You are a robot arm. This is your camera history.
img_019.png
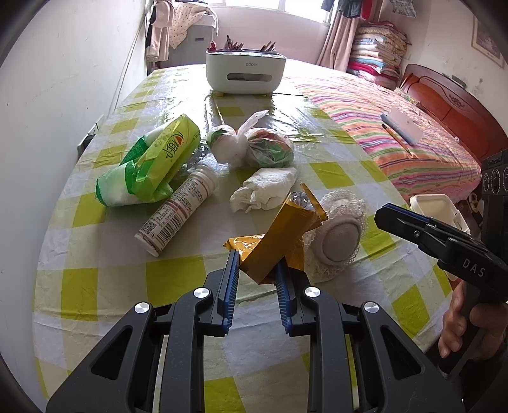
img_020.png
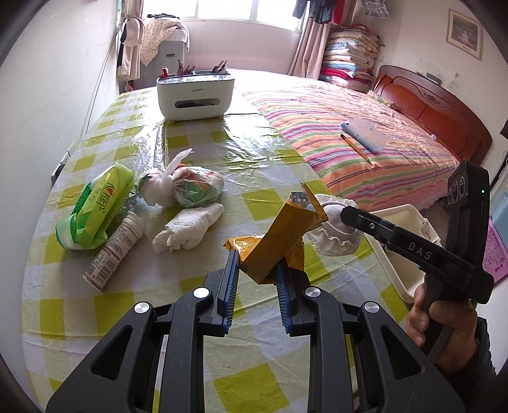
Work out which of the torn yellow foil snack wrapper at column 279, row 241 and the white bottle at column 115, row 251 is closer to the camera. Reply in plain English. Of the torn yellow foil snack wrapper at column 279, row 241 and the white bottle at column 115, row 251, the shallower in depth is the torn yellow foil snack wrapper.
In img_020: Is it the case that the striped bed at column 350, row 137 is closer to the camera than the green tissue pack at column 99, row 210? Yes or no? no
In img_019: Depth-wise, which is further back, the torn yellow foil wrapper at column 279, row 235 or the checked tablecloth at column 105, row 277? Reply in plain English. Of the torn yellow foil wrapper at column 279, row 235 and the checked tablecloth at column 105, row 277, the more remote from the camera is the checked tablecloth.
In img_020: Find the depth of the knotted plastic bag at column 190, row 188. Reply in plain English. The knotted plastic bag at column 190, row 188 lies at roughly 231 millimetres from the camera.
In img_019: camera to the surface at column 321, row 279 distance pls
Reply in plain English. The distance from the camera to the surface at column 321, row 279 comes out to 162 millimetres.
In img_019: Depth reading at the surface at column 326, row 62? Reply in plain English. The surface at column 326, row 62 appears at a camera distance of 2120 millimetres.
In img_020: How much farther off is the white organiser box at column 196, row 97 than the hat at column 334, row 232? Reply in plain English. The depth of the white organiser box at column 196, row 97 exceeds that of the hat at column 334, row 232 by 209 millimetres.
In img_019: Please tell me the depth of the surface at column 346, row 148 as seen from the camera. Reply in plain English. The z-distance from the camera to the surface at column 346, row 148 is 339 millimetres.
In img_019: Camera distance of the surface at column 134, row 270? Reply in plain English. The surface at column 134, row 270 has a depth from the camera of 152 millimetres.
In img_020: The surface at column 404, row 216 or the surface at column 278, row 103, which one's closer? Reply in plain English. For the surface at column 278, row 103 versus the surface at column 404, row 216, closer to the camera is the surface at column 404, row 216.
